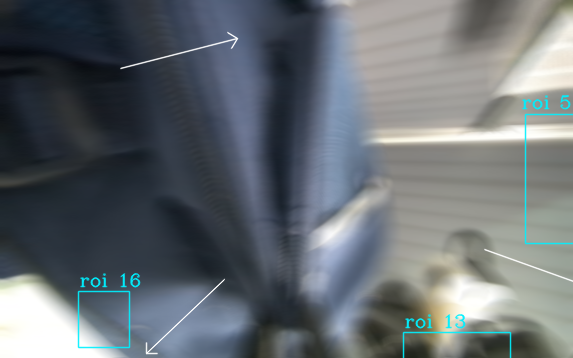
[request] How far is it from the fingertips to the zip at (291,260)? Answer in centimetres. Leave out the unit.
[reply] 2.8
